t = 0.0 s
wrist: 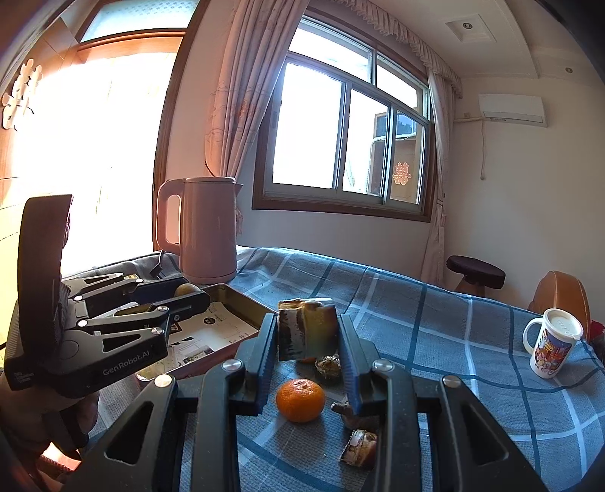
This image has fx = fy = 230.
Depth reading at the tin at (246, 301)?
Approximately 0.35 m
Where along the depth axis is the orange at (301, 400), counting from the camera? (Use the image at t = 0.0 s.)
Approximately 0.18 m
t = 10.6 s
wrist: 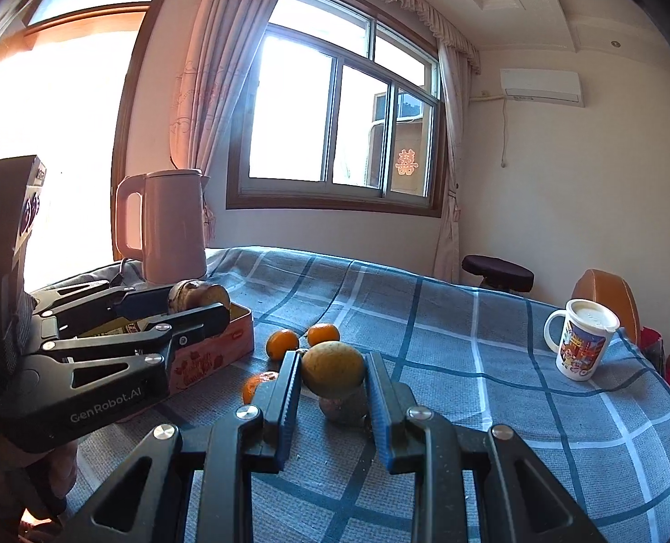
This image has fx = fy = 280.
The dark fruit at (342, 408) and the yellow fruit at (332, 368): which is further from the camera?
The dark fruit
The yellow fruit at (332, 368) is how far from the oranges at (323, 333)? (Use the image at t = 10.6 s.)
Approximately 0.22 m
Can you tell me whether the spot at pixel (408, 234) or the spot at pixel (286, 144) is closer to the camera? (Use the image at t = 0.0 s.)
The spot at pixel (286, 144)
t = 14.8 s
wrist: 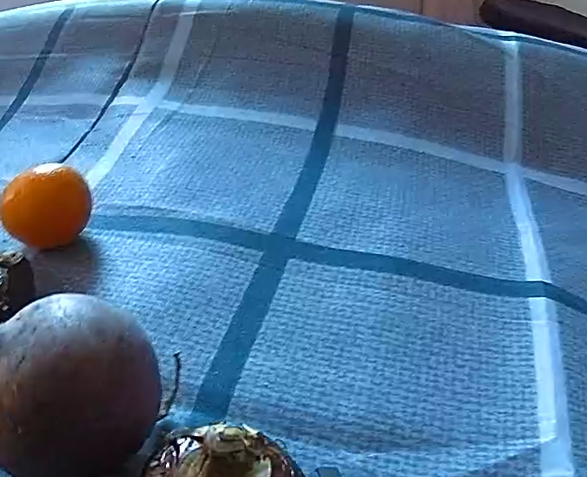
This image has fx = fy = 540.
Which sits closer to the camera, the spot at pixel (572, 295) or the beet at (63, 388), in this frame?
The beet at (63, 388)
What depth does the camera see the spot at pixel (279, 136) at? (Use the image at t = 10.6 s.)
Approximately 1.37 m
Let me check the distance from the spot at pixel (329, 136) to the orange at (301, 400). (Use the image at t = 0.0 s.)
Approximately 1.62 m
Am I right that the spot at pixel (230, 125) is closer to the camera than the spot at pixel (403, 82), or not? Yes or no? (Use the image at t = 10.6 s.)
Yes
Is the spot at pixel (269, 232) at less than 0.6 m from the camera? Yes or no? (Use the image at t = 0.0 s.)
No
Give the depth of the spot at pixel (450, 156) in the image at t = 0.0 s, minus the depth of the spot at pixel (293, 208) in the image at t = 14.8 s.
1.80 m
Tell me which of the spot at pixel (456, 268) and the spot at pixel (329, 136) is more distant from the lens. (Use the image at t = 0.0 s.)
The spot at pixel (456, 268)
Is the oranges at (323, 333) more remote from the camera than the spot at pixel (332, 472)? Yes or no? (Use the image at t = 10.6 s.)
Yes
